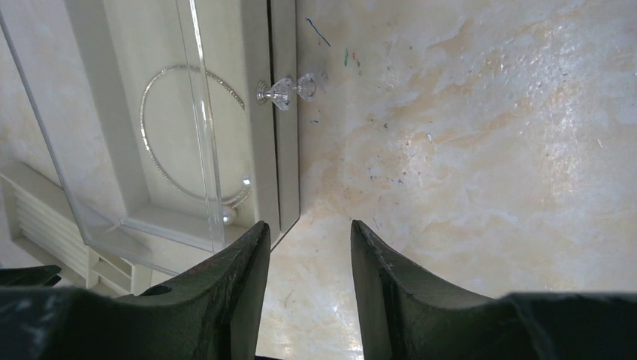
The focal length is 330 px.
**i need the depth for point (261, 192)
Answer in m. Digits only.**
0.221

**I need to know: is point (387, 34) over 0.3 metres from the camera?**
No.

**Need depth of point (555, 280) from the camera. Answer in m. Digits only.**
0.227

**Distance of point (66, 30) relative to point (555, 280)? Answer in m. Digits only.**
0.422

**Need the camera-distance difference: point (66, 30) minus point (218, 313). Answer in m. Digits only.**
0.193

